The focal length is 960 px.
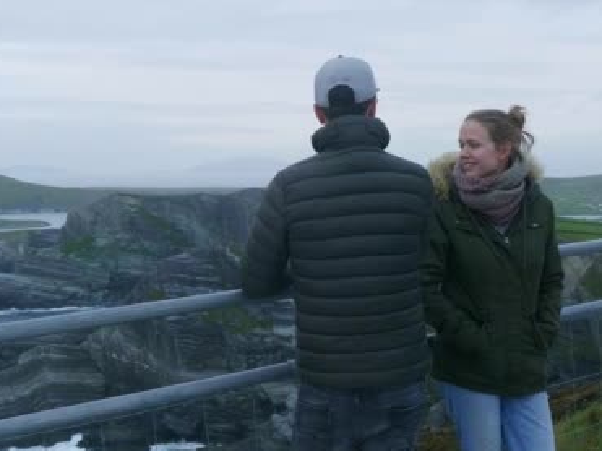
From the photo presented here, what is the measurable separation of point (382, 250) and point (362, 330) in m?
0.24

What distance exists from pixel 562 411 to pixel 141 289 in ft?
159

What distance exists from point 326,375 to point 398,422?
30 centimetres

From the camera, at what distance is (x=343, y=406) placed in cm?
285

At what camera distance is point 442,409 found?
3.63m

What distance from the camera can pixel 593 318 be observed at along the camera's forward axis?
4.28 m

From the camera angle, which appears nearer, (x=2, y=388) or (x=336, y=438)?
(x=336, y=438)

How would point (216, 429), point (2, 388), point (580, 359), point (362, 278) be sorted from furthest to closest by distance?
point (2, 388) → point (580, 359) → point (216, 429) → point (362, 278)

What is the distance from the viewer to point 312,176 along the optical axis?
2.75 m

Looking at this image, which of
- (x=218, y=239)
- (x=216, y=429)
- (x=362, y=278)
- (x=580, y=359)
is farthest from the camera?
(x=218, y=239)

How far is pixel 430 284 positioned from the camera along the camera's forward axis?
298 centimetres

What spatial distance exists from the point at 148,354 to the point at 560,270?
5.76 m

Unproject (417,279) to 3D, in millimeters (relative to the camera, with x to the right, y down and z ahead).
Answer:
(350, 163, 2879)

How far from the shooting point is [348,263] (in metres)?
2.74

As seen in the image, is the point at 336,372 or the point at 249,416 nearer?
the point at 336,372

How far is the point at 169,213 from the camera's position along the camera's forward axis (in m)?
77.7

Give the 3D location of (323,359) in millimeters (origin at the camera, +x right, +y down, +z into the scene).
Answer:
(66, 390, 2809)

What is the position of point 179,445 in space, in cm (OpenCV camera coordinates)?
(-41, 74, 326)

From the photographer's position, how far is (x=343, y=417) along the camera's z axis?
2861 mm

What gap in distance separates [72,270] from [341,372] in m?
78.3

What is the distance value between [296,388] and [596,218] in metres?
44.2

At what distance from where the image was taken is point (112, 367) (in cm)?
1677

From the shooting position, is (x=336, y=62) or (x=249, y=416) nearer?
(x=336, y=62)
